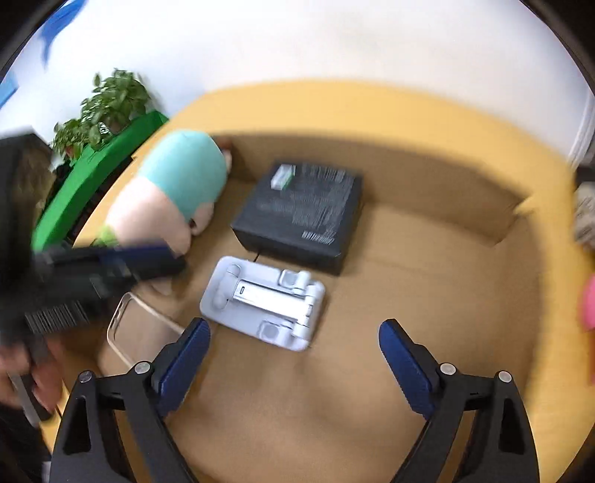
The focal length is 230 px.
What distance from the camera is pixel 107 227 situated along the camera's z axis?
168 millimetres

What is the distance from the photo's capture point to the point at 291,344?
17.6 cm

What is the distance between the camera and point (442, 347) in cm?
15.7

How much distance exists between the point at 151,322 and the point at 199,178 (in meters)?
0.168

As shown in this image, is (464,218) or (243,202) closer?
(464,218)

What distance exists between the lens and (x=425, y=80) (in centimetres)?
38.8

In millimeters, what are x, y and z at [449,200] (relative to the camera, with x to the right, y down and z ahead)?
(158, -58, 190)

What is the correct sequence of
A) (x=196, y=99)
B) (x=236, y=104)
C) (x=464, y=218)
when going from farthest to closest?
(x=196, y=99), (x=236, y=104), (x=464, y=218)

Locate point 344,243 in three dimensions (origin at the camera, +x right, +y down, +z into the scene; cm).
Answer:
(4.0, -1.0, 18.1)

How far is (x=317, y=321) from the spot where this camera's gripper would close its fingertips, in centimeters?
6.8

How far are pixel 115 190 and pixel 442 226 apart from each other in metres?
0.626

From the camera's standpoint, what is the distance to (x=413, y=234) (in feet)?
0.701

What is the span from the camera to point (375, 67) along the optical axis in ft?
1.377

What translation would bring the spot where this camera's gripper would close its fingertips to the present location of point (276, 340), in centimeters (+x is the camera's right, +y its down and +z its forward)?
(-1.5, 3.2, 4.9)

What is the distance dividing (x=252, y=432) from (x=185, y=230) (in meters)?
0.204

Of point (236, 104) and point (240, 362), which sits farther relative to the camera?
point (236, 104)

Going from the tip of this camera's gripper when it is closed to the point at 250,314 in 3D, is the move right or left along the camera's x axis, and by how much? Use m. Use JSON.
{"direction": "left", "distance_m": 0.039}

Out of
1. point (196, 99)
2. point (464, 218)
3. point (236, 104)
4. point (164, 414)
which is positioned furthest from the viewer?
point (196, 99)

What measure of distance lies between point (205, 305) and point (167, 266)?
0.083 meters

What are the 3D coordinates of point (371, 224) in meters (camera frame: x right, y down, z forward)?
(0.081, -0.034, 0.229)

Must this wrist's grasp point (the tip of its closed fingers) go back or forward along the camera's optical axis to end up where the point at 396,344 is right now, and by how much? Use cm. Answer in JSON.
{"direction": "back", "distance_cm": 4.0}

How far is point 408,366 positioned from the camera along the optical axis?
0.078 meters

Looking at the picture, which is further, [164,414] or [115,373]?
[115,373]

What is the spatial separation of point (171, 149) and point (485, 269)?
349mm

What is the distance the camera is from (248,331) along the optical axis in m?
0.187

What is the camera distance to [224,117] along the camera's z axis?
0.454 metres

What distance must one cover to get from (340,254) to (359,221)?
0.244 feet
